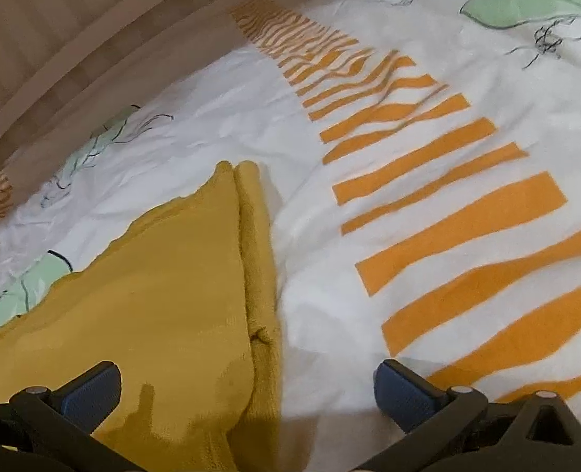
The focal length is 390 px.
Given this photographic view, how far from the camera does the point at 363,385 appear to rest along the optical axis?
129 millimetres

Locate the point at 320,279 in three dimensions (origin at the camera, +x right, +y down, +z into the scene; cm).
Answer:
(1.4, 1.9, 17.4)

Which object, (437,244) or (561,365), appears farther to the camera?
(437,244)

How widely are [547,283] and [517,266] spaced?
0.046ft

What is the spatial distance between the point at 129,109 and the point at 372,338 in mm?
749

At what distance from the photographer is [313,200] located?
8.36 inches

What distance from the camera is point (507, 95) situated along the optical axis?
18.9 centimetres

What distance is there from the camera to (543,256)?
0.12 m

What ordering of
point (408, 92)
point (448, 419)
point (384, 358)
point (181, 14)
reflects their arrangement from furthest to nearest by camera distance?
point (181, 14)
point (408, 92)
point (384, 358)
point (448, 419)

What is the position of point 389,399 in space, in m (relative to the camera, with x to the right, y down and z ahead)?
(0.031, 0.048, 0.107)

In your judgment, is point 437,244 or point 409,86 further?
point 409,86

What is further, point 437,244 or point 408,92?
point 408,92

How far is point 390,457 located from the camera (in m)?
0.06

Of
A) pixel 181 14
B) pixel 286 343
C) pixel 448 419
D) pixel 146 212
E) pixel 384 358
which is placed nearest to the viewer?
pixel 448 419

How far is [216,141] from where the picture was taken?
33.8 centimetres

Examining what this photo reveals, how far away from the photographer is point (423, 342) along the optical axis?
129 millimetres

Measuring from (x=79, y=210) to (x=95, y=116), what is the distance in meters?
0.49

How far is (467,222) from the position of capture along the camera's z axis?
5.88 inches

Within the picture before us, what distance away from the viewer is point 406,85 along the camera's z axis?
245mm

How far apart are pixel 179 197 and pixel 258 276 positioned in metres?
0.14

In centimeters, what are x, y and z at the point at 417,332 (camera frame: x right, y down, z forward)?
(4.6, 3.4, 13.3)

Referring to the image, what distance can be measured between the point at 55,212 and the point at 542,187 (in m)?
0.61

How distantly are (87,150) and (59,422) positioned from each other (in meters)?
0.75
